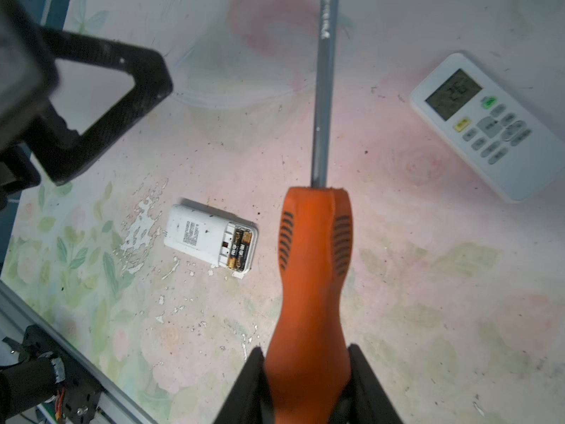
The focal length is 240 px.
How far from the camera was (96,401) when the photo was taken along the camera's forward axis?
0.375 metres

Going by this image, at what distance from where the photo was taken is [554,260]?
7.02 inches

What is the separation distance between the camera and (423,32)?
0.780 feet

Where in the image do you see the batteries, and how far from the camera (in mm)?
[239,249], 289 mm

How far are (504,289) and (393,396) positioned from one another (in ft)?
0.456

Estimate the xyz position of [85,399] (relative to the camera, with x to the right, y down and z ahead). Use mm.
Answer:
(-295, 264, 375)

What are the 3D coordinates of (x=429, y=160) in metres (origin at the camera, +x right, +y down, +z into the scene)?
(0.145, -0.047, 0.224)

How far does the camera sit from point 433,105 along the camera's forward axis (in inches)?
8.41

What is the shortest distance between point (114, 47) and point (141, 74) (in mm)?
11

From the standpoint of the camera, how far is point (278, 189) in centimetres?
28.9

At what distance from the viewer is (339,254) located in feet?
0.212

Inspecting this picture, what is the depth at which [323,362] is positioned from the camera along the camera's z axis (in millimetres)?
64

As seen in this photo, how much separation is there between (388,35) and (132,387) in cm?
53.9

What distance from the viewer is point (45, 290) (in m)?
0.459

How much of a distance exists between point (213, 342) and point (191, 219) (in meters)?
0.149

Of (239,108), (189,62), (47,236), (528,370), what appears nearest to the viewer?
(528,370)

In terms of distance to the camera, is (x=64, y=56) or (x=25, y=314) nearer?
(x=64, y=56)

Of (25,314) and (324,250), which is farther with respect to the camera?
(25,314)

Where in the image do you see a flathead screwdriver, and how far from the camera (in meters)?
(310,257), 0.063 meters
